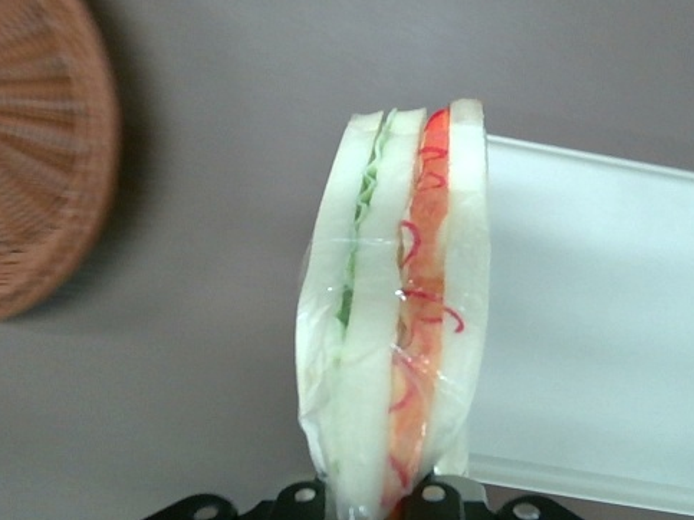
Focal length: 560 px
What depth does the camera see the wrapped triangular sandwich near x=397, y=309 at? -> 5.3 in
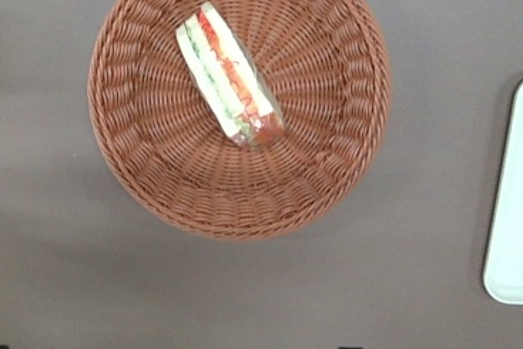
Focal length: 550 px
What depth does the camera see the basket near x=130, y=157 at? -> 22.5 in
